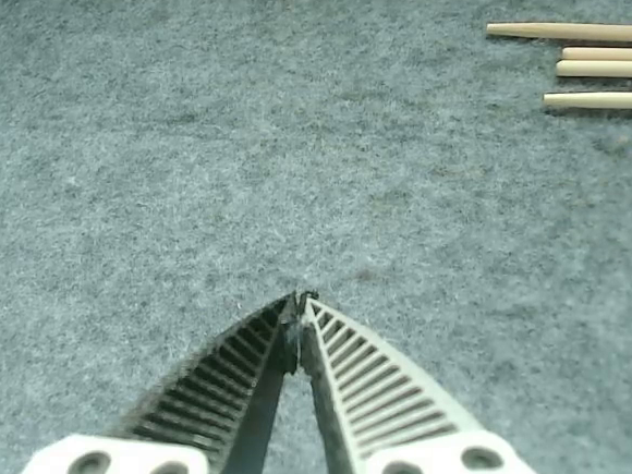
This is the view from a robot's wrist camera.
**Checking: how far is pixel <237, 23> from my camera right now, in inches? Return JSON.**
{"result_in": 9.0}

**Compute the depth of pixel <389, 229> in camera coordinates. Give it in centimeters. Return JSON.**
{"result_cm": 17.5}

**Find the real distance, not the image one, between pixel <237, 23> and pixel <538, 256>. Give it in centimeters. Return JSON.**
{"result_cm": 16.6}

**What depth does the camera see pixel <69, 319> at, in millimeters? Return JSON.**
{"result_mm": 187}

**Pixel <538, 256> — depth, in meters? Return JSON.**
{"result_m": 0.162}

